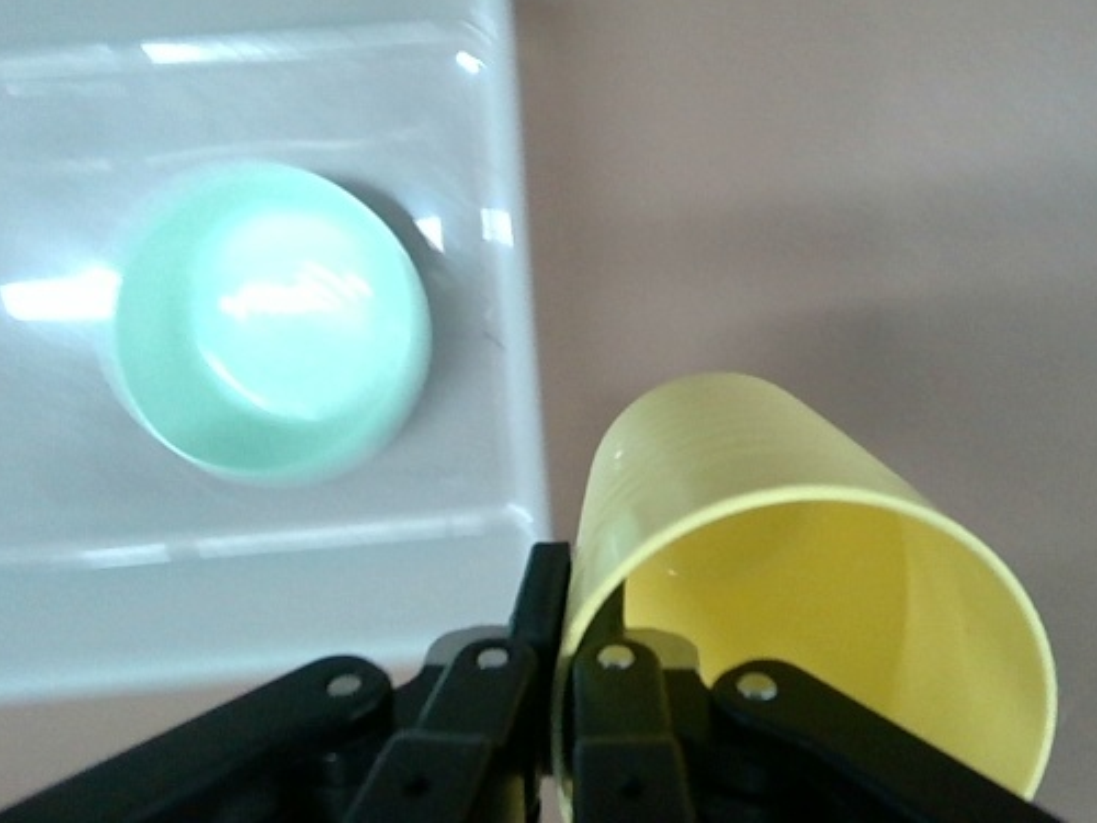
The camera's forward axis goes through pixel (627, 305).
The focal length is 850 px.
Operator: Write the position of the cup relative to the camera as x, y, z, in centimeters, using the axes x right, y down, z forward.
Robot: 4.4, 6.5, 19.8
